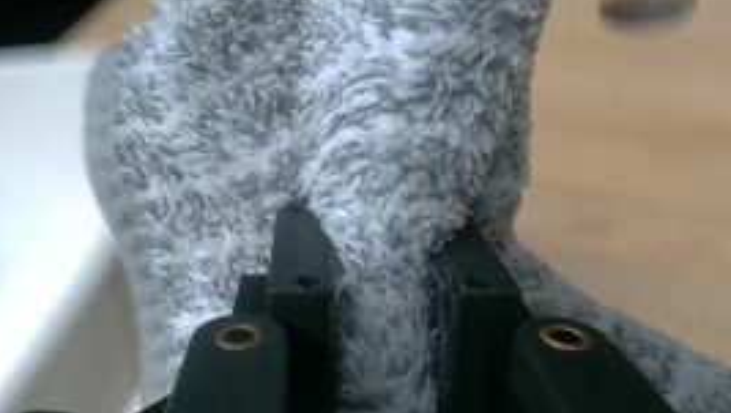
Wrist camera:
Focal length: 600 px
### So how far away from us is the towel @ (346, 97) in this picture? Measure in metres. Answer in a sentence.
The distance from the camera to the towel @ (346, 97) is 0.096 metres.

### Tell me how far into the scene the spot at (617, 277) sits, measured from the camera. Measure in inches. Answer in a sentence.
From the lens, the spot at (617, 277) is about 9.7 inches away.

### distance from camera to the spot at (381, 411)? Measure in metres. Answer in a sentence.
Measured from the camera, the spot at (381, 411) is 0.085 metres away.

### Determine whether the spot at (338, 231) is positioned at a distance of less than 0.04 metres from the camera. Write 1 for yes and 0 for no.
0

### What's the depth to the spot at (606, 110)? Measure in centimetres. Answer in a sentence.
The spot at (606, 110) is at a depth of 31.0 centimetres.

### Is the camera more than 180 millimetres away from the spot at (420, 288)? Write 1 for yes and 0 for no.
0

